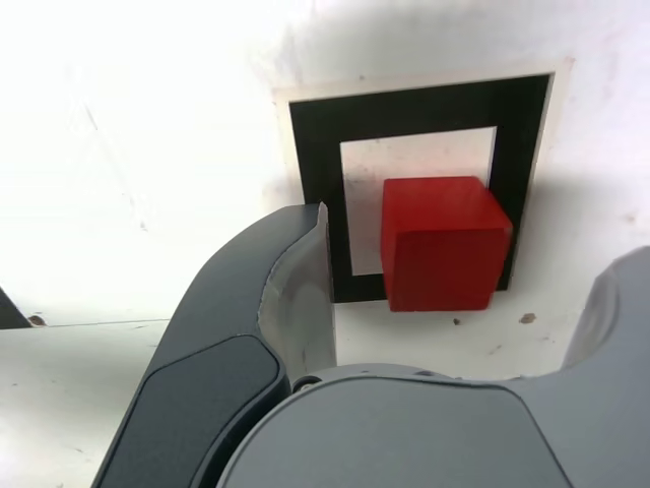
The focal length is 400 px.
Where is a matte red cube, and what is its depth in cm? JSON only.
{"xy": [445, 228], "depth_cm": 13.8}
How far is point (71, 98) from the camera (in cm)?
15.1
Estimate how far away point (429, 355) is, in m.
0.23
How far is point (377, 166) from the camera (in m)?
0.17
